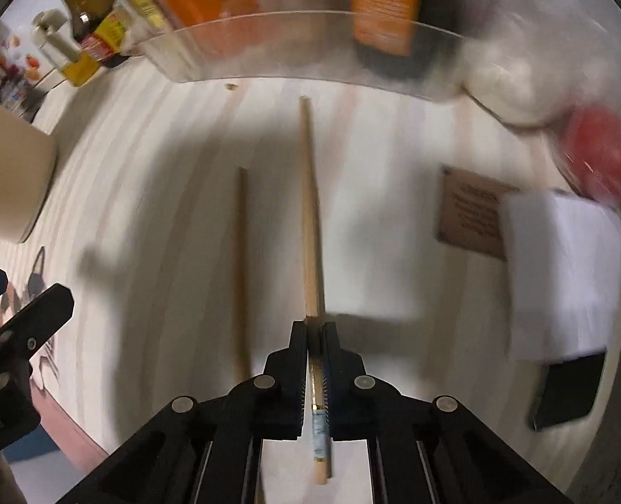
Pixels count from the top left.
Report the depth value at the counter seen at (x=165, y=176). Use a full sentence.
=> From the viewpoint of this photo, the counter seen at (x=165, y=176) is 17 cm away.
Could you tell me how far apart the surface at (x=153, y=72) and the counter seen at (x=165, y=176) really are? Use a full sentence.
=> In the real scene, the surface at (x=153, y=72) and the counter seen at (x=165, y=176) are separated by 15 cm, point to point.
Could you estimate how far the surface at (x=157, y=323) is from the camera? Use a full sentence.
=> As far as I can tell, the surface at (x=157, y=323) is 15 cm from the camera.
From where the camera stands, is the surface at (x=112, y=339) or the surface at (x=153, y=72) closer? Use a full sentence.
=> Of the surface at (x=112, y=339) and the surface at (x=153, y=72), the camera is closer to the surface at (x=112, y=339).
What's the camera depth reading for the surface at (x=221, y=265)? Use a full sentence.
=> From where the picture was taken, the surface at (x=221, y=265) is about 15 cm away.
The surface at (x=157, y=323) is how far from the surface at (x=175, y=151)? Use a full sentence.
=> The segment joining the surface at (x=175, y=151) and the surface at (x=157, y=323) has a length of 13 cm.
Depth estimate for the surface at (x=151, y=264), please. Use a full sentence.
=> Looking through the camera, the surface at (x=151, y=264) is about 16 cm away.
